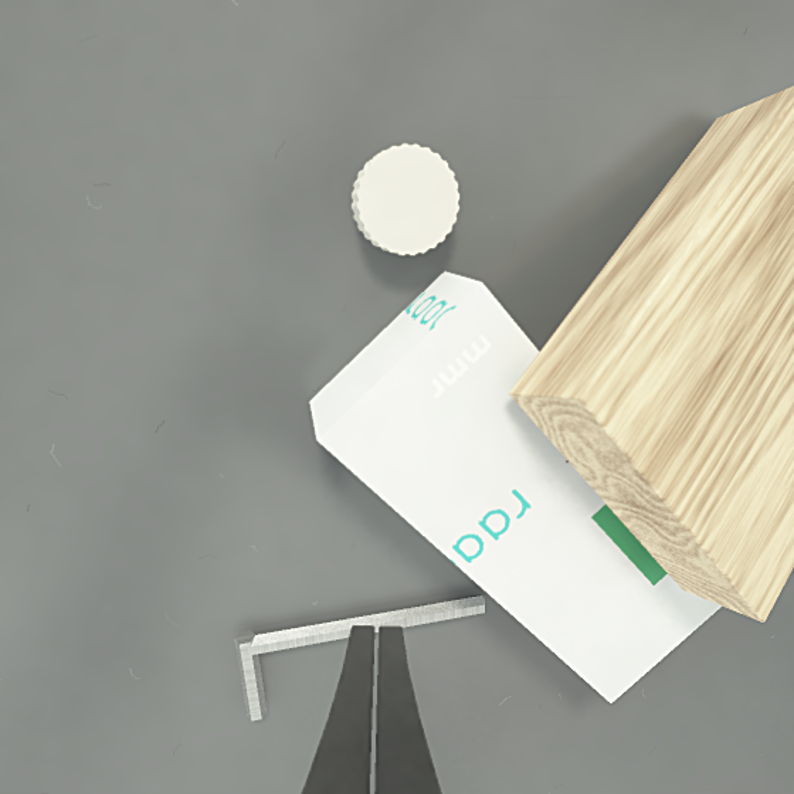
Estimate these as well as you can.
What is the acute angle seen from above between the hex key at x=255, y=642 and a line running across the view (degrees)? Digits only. 3
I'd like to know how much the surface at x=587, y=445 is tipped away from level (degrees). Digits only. 71
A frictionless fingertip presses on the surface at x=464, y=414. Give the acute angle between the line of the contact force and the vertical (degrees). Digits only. 0
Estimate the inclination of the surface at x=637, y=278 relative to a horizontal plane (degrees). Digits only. 90
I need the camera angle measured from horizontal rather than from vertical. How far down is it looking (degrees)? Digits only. 69
